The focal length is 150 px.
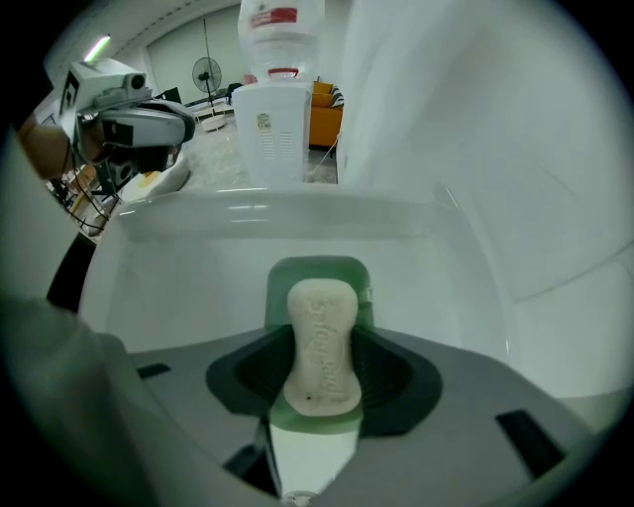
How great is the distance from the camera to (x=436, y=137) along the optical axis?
17.6 centimetres

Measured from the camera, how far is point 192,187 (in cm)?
121.8

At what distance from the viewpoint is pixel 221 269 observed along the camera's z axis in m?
0.114

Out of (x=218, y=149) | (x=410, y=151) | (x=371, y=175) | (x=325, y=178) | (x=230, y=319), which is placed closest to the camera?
(x=230, y=319)

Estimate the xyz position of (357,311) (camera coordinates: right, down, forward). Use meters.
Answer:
(0.027, 0.042, 0.101)

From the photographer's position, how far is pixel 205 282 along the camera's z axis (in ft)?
0.352

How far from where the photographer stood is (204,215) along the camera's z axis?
0.134m

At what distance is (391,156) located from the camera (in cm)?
33.7

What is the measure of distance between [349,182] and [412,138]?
0.602 m

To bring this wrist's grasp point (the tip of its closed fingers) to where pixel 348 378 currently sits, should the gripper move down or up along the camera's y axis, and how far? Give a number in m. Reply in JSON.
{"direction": "down", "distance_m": 0.032}

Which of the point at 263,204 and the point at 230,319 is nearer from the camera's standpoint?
the point at 230,319

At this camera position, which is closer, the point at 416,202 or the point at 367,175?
the point at 416,202

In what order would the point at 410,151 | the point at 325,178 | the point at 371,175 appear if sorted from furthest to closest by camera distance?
the point at 325,178 → the point at 371,175 → the point at 410,151

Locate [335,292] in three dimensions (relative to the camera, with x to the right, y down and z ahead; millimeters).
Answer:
(11, 27, 100)

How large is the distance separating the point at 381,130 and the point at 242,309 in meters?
0.584

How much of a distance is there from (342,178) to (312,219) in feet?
3.344

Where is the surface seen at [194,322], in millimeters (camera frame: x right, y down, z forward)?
(-100, 56, 93)

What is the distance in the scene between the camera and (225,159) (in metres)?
1.464

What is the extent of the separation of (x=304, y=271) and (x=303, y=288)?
13 mm

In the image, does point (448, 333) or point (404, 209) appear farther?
point (404, 209)

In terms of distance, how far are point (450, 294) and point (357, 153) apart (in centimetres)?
76.9

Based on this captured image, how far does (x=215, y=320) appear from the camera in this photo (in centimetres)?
9.7

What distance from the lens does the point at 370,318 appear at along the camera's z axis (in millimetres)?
91

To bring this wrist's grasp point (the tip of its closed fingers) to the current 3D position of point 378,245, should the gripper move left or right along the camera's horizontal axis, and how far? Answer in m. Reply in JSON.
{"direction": "right", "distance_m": 0.066}

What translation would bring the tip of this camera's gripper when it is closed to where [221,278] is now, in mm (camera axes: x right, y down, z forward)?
(-75, -32, 4)

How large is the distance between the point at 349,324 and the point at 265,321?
58 millimetres

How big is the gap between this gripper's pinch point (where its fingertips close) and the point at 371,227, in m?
0.109
